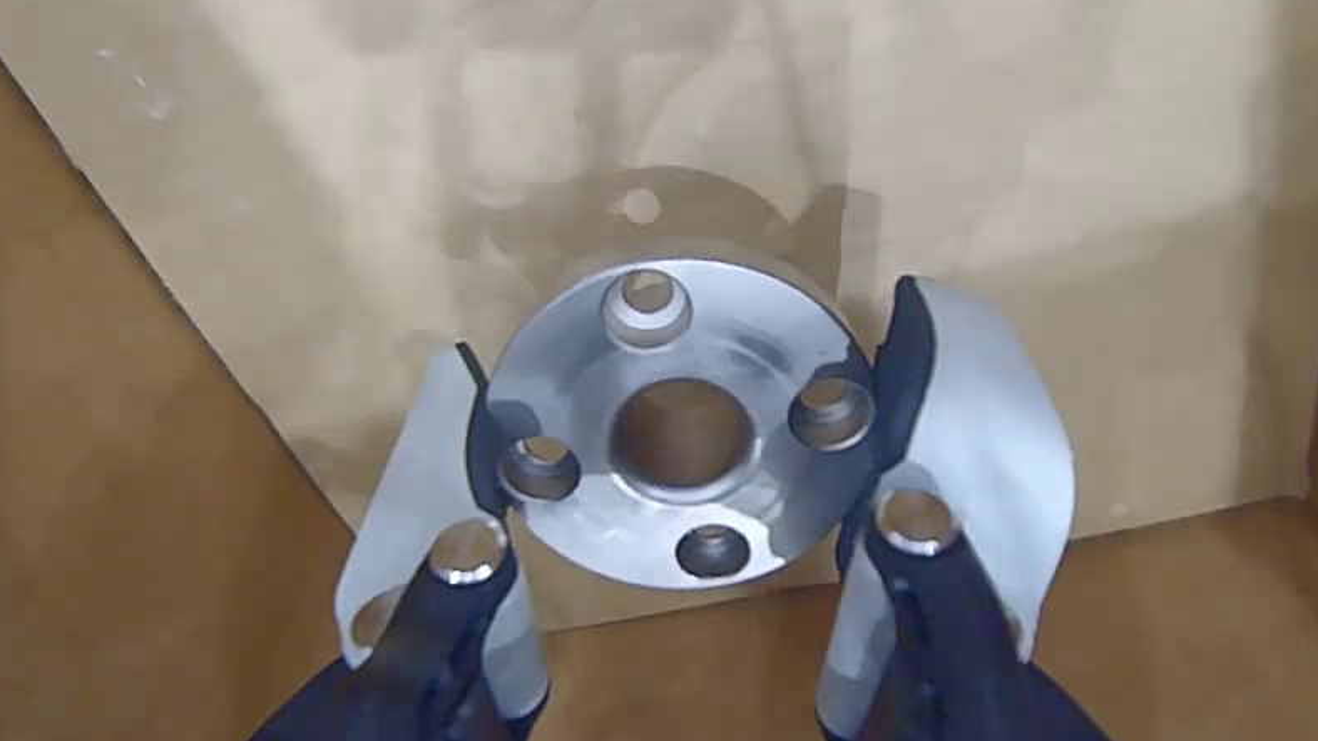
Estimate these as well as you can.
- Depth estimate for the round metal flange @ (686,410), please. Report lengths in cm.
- 11.9cm
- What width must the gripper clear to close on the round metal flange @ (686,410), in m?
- 0.053m
